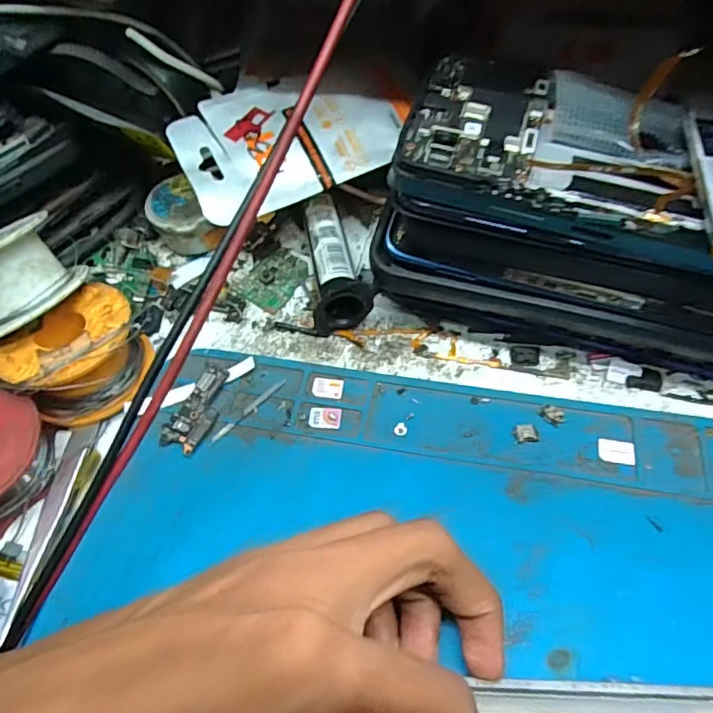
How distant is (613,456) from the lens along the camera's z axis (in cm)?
20.5

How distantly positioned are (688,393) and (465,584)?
129mm

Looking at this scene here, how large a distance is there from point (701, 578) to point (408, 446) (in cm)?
10.5

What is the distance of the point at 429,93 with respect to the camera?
0.20m

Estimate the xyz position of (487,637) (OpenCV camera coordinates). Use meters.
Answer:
(0.038, 0.082, 0.161)

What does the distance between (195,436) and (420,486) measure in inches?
3.52

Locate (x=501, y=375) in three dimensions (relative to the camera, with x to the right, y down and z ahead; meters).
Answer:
(0.061, 0.008, 0.229)

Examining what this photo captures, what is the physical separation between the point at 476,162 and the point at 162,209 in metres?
0.16

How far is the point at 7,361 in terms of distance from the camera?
207mm

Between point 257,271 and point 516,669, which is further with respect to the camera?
point 257,271

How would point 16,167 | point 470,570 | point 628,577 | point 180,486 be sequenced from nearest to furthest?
1. point 470,570
2. point 628,577
3. point 180,486
4. point 16,167

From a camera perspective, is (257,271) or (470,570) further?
(257,271)

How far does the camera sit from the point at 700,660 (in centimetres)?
16.7

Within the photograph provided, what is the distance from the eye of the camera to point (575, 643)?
17.1 centimetres

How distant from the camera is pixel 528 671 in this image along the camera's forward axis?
168 mm

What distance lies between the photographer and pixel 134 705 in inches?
4.25

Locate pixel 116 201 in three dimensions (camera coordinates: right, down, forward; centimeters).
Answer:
(-12.4, -8.0, 28.5)

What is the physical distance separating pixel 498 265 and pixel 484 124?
0.05 meters

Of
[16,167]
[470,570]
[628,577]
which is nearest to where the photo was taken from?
[470,570]

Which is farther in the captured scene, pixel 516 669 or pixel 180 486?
pixel 180 486

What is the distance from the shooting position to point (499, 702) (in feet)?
0.53

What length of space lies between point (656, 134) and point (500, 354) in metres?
0.10

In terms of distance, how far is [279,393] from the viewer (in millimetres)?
227
